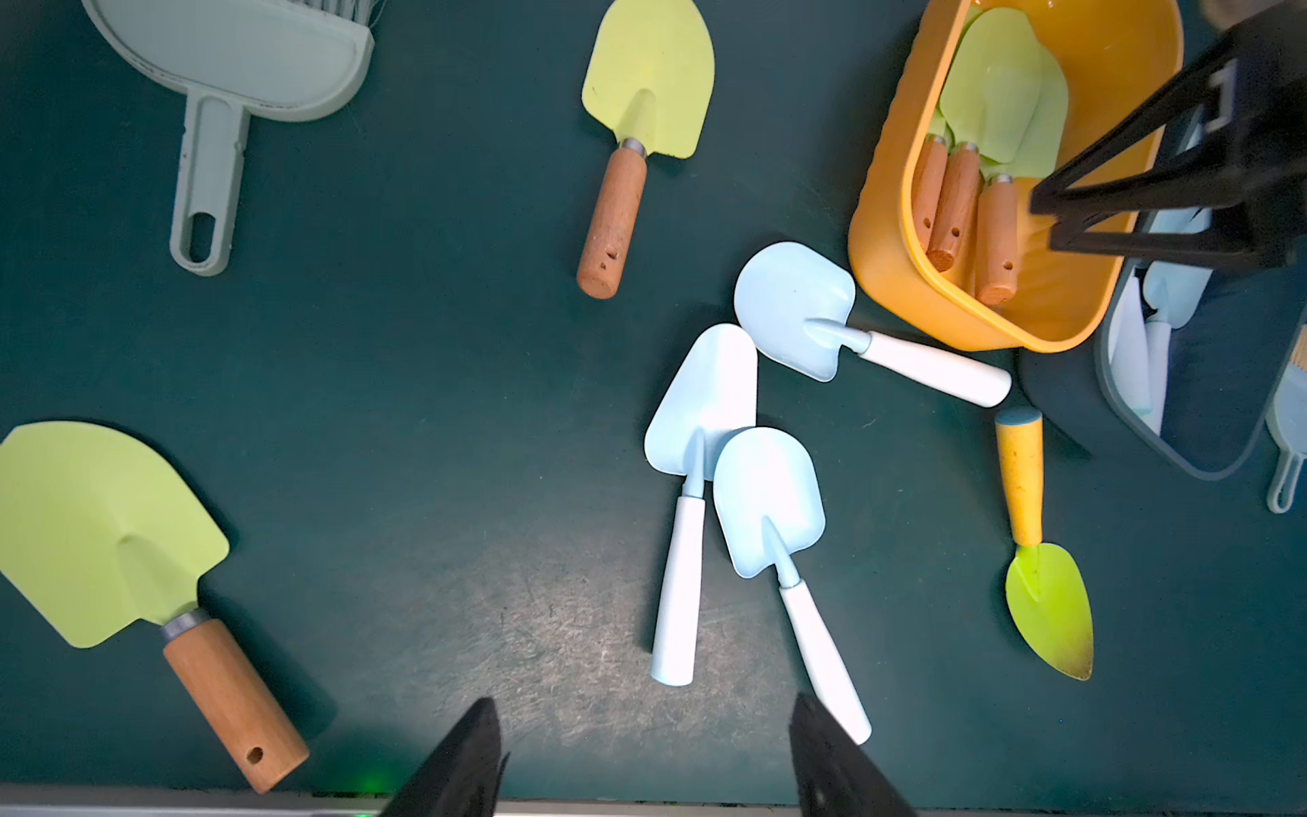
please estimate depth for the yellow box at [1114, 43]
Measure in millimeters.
312

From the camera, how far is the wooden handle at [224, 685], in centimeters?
21.2

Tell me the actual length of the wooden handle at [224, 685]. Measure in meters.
0.079

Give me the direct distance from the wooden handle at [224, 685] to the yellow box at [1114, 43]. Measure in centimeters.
63.4

